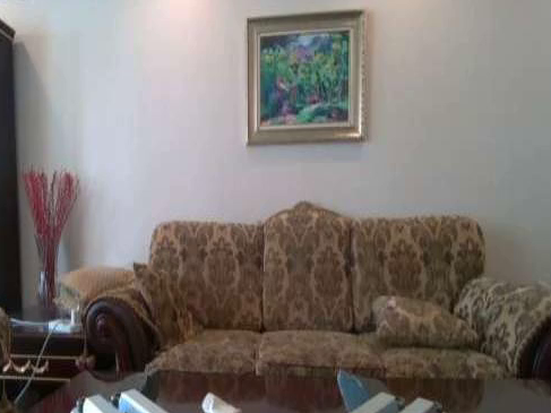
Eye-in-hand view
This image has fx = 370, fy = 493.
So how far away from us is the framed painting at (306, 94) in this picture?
97.6 in.
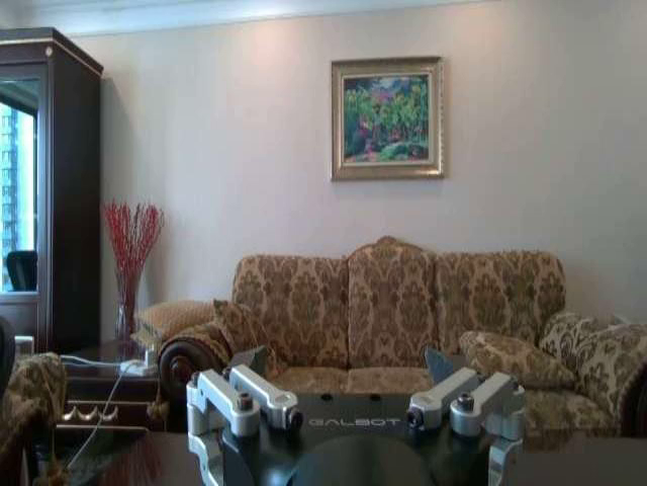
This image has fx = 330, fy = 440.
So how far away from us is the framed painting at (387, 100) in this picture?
90.6 in.
